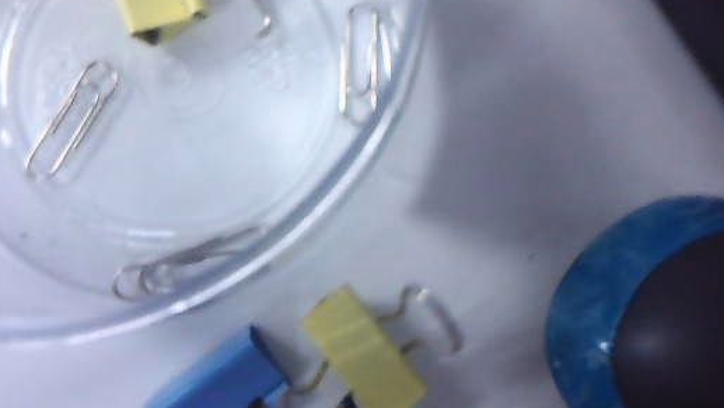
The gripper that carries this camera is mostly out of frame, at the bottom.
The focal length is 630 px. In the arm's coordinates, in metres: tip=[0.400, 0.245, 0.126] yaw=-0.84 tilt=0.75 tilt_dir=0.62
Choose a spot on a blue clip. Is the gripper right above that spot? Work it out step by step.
Blue clip: at (213, 398)
Going straight down, the gripper lands at: (308, 372)
Error right in the image ≈ -0.018 m
Error up in the image ≈ -0.004 m
Image right, in the arm's axes = (cos(yaw), sin(yaw)) = (cos(-0.84), sin(-0.84)) = (0.667, -0.745)
Image up, in the arm's axes = (-sin(yaw), cos(yaw)) = (0.745, 0.667)
Move = error right × image right + error up × image up = -0.018 × (0.667, -0.745) + (-0.004) × (0.745, 0.667) = (-0.015, 0.011) m
Target = tip + move = (0.400, 0.245) + (-0.015, 0.011) = (0.385, 0.256) m
Length of the move = √((-0.015)² + 0.011²) = 0.019 m
Lined up (within 0.02 m)? 0.019 < 0.02, so yes
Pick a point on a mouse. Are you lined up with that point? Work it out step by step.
Mouse: at (689, 344)
Going straight down, the gripper lands at: (308, 372)
Error right in the image ≈ 0.062 m
Error up in the image ≈ 0.010 m
Image right, in the arm's axes = (cos(yaw), sin(yaw)) = (cos(-0.84), sin(-0.84)) = (0.667, -0.745)
Image up, in the arm's axes = (-sin(yaw), cos(yaw)) = (0.745, 0.667)
Move = error right × image right + error up × image up = 0.062 × (0.667, -0.745) + 0.010 × (0.745, 0.667) = (0.049, -0.040) m
Target = tip + move = (0.400, 0.245) + (0.049, -0.040) = (0.449, 0.205) m
Length of the move = √(0.049² + (-0.040)²) = 0.063 m
Lined up (within 0.02 m)? 0.063 ≥ 0.02, so no
